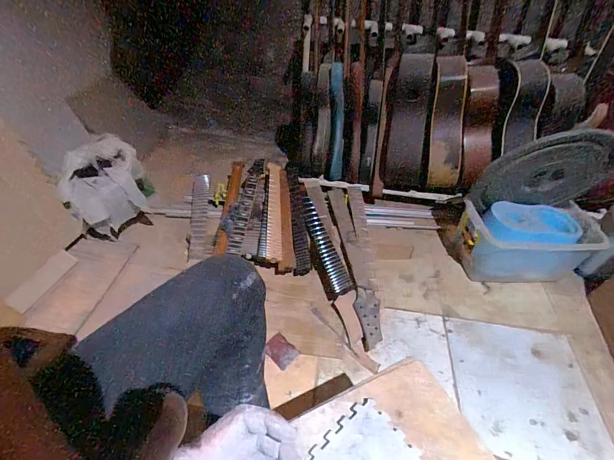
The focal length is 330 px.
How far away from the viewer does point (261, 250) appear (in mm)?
1158

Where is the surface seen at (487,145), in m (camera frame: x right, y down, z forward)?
(0.724, -0.339, 1.318)

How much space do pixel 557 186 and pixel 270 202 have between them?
1.008 m

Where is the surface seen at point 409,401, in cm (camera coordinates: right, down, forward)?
(17.1, 28.5, 54.7)

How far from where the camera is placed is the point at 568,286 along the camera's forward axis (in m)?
1.189

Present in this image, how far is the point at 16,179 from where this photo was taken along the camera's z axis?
1008 mm

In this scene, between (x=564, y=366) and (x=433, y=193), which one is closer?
(x=564, y=366)

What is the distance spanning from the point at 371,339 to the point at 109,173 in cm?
102.8

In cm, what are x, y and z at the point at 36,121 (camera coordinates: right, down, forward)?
(-82.8, -33.3, 100.8)

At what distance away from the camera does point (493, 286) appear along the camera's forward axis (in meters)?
1.195

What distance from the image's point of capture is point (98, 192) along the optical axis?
1.124m

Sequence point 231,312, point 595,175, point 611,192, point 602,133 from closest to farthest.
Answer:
point 231,312
point 602,133
point 595,175
point 611,192

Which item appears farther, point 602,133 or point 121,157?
point 121,157

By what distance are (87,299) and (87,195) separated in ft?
1.133

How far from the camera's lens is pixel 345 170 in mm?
1504

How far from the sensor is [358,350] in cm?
101.1

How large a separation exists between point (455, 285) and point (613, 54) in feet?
2.937

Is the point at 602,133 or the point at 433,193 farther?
the point at 433,193

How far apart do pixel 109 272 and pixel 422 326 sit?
42.85 inches

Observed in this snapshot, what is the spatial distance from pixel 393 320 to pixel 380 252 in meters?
0.270

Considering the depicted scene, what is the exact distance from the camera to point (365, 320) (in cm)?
102.4

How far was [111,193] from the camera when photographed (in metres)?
1.137

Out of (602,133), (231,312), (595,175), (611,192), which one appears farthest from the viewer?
(611,192)
